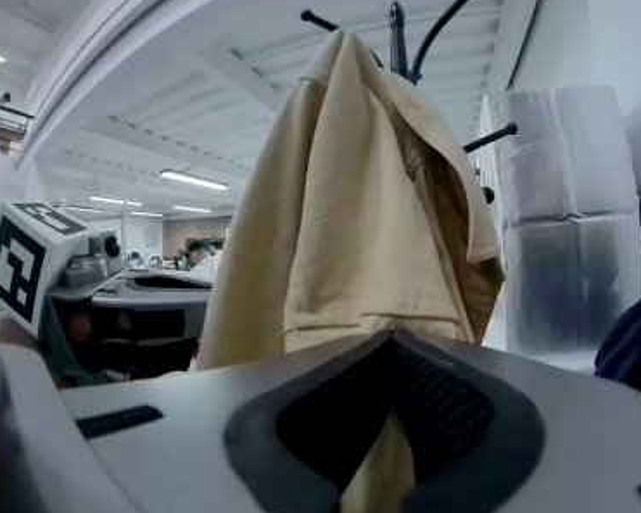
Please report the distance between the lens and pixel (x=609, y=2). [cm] That's 21.1cm.
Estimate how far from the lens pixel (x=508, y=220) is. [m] Maybe 0.477m.
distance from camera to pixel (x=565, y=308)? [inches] Depth: 17.0in.
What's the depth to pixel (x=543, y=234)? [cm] Close to 44.0cm.
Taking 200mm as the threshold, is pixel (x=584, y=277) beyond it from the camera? Yes.
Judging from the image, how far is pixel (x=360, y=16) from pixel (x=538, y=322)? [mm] Best guess: 1715mm.
